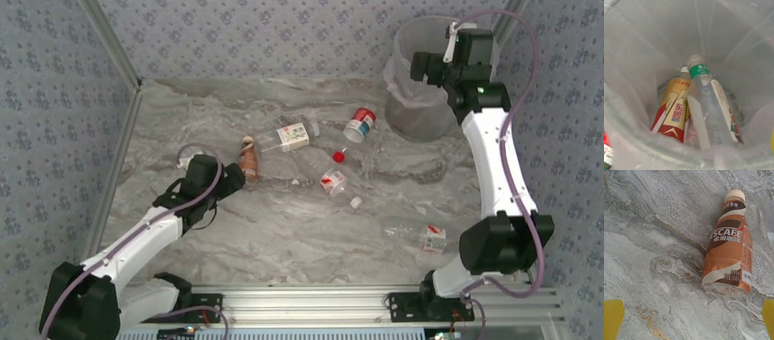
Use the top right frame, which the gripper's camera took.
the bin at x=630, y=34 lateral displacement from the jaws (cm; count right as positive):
-6
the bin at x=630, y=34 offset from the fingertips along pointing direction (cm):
20
